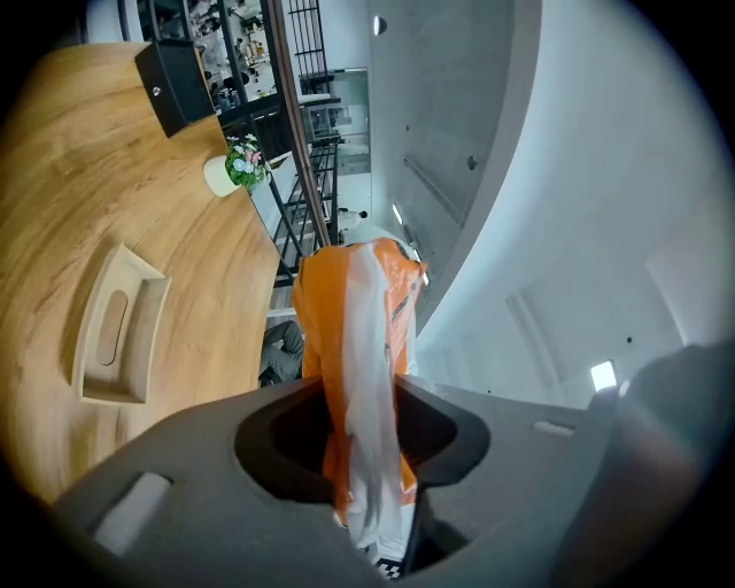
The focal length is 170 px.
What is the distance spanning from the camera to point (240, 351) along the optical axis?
505 mm

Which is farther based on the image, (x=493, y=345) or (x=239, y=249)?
(x=493, y=345)

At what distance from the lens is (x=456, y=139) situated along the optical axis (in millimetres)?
2695

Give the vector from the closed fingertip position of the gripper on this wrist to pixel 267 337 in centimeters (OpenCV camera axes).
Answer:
(-86.0, 35.6, 130.2)

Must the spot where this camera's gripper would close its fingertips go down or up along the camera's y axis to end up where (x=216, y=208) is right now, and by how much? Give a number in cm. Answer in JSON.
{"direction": "up", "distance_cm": 32.0}

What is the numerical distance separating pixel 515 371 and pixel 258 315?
352.2cm

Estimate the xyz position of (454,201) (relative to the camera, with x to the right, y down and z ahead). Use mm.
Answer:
(2077, -2042, 3427)

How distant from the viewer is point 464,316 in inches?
103.04

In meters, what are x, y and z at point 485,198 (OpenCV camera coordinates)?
(0.882, -0.672, 1.011)

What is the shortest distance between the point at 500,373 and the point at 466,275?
2.373 metres

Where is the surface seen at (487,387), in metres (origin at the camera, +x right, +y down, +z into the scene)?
(2.518, 1.949, 2.800)

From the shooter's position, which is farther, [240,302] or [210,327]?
[240,302]

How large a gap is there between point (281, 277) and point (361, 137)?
20.059 feet

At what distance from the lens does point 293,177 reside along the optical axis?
3080 mm

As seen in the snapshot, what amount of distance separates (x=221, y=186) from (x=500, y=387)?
4.174 metres

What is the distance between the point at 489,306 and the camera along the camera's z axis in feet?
7.981

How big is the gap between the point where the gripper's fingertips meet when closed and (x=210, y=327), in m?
0.521

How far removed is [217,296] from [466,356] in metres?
4.278

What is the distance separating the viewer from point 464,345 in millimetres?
3504

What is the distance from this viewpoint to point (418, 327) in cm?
295.9

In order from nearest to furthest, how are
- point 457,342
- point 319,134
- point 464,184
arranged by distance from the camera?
point 464,184
point 457,342
point 319,134

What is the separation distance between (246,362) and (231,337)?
4.56 inches

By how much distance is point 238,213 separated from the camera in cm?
55.0

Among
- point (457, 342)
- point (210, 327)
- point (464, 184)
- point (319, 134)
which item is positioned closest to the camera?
point (210, 327)

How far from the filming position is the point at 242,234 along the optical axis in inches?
22.95

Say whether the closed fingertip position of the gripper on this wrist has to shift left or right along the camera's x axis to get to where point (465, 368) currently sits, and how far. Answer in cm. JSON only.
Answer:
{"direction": "right", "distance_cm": 233.2}

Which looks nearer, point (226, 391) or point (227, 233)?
point (226, 391)
